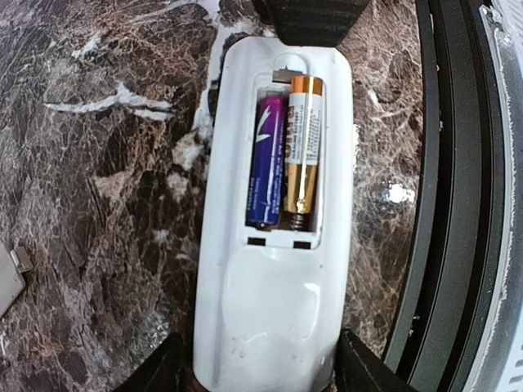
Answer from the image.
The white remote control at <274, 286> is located 3.1 centimeters from the end effector's fingertips.
